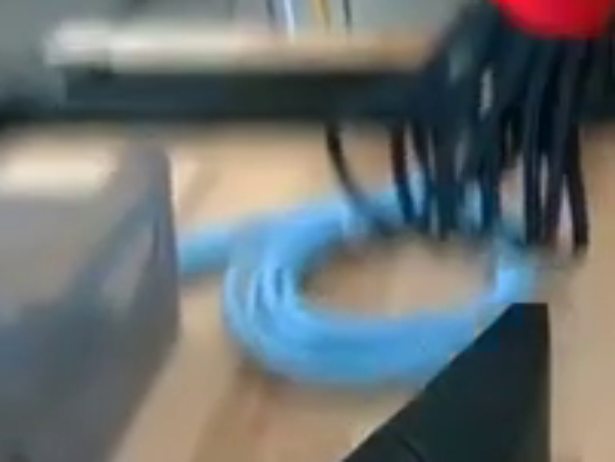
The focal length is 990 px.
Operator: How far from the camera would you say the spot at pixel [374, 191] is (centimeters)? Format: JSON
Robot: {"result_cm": 58.5}
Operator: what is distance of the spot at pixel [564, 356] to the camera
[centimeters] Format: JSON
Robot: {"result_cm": 42.4}
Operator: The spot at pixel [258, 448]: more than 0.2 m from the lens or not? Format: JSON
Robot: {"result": true}
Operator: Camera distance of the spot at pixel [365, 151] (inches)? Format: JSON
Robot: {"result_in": 25.0}
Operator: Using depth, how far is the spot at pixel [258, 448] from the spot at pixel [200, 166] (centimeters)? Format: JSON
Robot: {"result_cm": 27.1}
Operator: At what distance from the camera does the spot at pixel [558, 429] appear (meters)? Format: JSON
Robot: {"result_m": 0.385}
